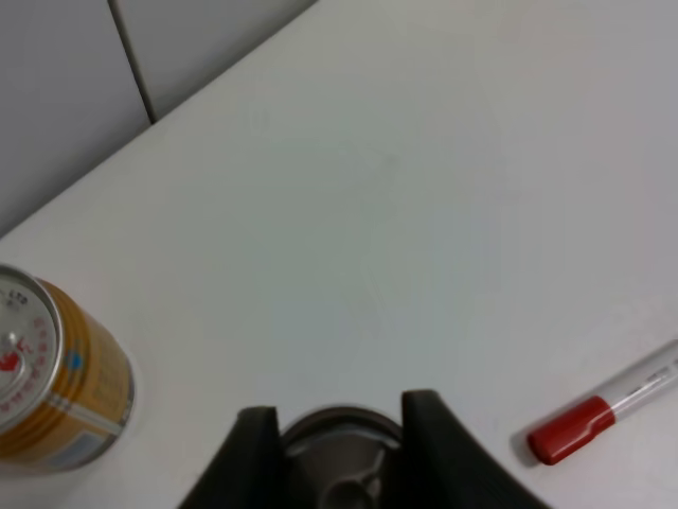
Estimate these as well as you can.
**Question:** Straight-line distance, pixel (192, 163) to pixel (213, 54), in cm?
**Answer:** 7.5 cm

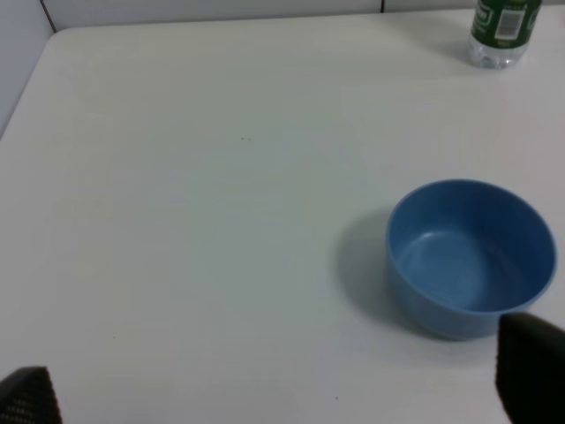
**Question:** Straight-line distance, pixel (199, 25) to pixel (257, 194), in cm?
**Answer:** 30.8 cm

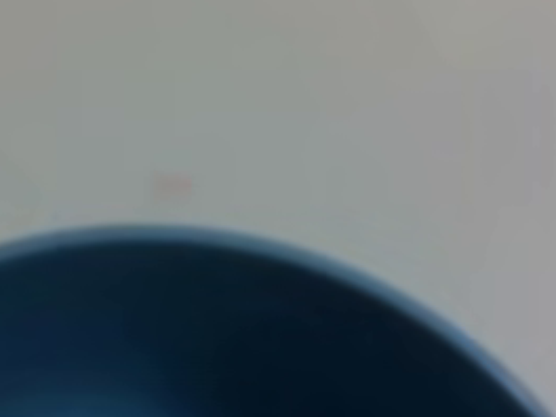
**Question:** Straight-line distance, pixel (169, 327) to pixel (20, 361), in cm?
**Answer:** 2.2 cm

